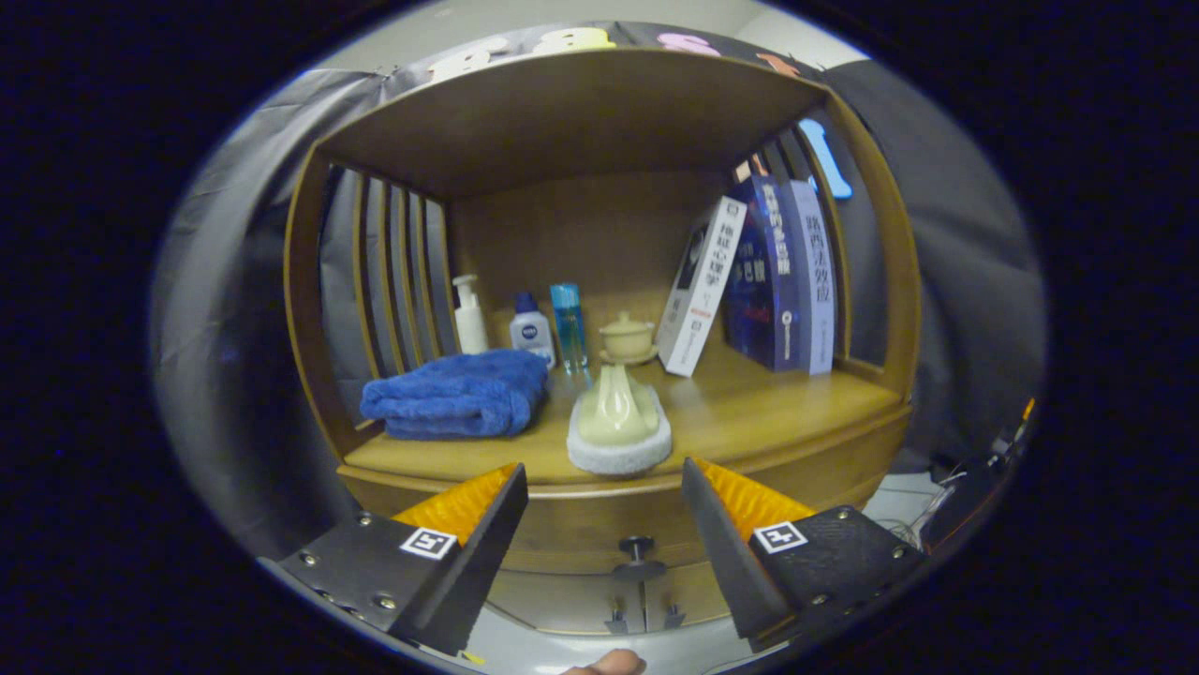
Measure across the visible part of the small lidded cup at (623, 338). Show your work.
Actual span ≈ 7.2 cm
Endpoints: (600, 338), (653, 338)
Apparent span = 653 - 600 = 53 px
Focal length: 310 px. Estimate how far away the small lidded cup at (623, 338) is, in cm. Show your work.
Depth = focal length × actual span / apparent span = 310 × 7.2 / 53 = 42.1 cm
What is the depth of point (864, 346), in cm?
60.3
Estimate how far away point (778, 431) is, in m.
0.201
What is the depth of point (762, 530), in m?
0.067
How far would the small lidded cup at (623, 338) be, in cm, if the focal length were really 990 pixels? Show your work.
Depth = focal length × actual span / apparent span = 990 × 7.2 / 53 = 134.5 cm
